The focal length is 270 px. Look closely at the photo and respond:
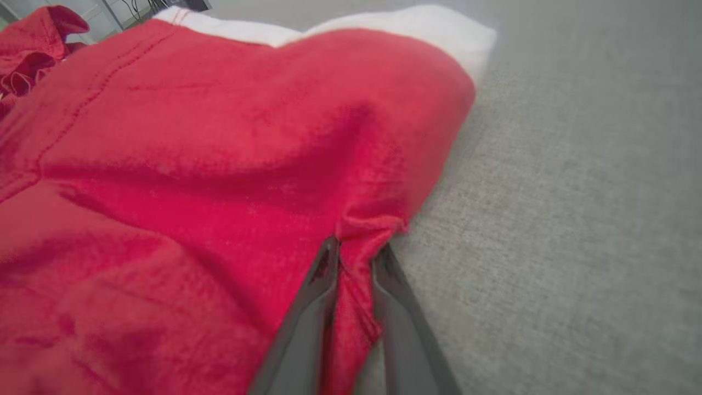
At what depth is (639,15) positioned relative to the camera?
121 mm
